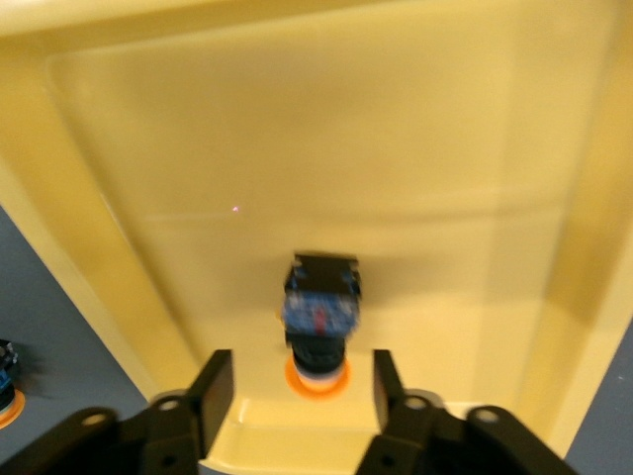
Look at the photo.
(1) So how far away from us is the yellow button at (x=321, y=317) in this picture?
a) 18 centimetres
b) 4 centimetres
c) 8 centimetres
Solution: a
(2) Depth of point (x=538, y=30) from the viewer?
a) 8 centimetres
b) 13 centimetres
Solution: b
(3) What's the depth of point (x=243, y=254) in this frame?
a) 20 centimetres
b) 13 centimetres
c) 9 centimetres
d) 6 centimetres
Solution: a
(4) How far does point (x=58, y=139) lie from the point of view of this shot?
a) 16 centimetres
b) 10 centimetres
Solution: a
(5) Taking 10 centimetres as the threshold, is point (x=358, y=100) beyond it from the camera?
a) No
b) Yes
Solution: b
